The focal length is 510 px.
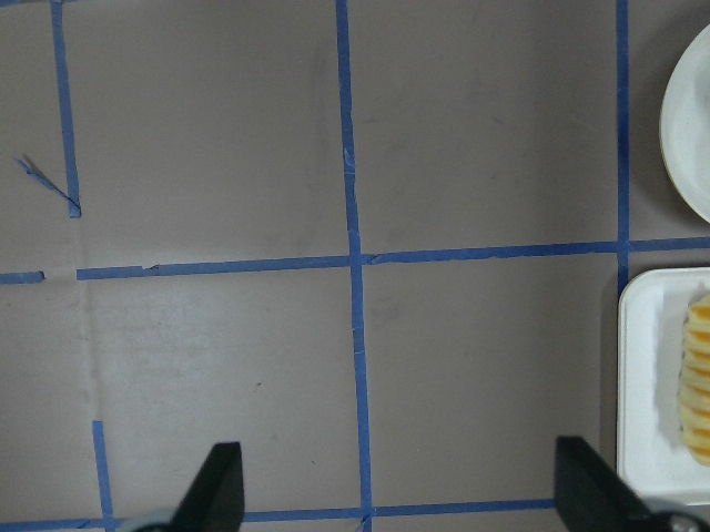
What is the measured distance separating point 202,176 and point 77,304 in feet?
0.540

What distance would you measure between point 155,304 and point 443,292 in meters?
0.261

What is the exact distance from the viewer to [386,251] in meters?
0.459

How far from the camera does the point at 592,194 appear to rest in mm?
453

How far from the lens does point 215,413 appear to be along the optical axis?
47.7cm

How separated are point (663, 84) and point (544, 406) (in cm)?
30.4

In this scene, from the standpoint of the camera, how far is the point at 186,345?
0.469 m

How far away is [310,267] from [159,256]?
13.6cm

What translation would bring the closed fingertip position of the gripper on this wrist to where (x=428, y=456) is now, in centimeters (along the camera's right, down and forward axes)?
(5.2, 12.2, 32.1)

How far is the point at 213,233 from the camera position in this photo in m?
0.458

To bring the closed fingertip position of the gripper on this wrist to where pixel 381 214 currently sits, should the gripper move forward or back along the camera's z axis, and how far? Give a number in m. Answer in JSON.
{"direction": "forward", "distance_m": 0.296}

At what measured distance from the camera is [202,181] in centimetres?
45.2

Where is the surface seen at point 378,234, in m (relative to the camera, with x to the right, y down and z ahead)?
(0.015, -0.025, 0.458)

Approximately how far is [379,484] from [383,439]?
4.5 centimetres

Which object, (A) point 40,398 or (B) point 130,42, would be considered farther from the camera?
(A) point 40,398

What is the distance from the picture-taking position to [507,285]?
462 mm

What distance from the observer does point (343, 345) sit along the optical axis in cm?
46.9

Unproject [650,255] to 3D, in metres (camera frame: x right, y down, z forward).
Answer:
(0.259, -0.006, 0.458)

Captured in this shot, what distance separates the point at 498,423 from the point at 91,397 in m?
0.379

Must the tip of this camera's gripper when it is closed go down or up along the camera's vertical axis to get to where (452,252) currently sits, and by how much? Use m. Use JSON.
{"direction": "up", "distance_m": 0.069}

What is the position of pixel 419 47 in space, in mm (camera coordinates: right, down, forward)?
(50, -185, 439)

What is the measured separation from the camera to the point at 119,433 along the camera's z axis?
479mm

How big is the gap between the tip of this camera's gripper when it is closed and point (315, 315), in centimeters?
31.1

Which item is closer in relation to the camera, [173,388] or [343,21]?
[343,21]
